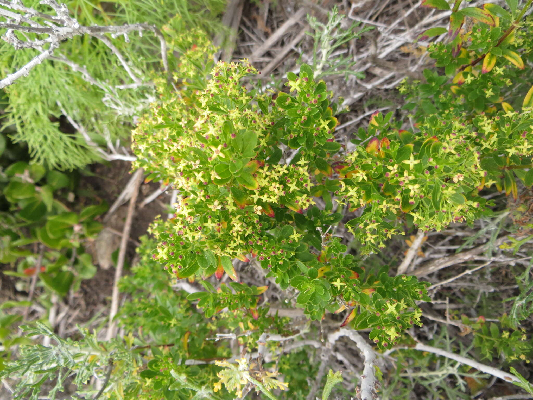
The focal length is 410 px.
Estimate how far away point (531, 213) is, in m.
0.24
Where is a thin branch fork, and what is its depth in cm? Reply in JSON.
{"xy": [462, 361], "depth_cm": 26.0}
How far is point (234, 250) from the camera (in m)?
0.21
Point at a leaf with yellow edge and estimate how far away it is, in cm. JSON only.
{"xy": [479, 15], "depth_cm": 23.3}
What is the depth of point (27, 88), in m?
0.35
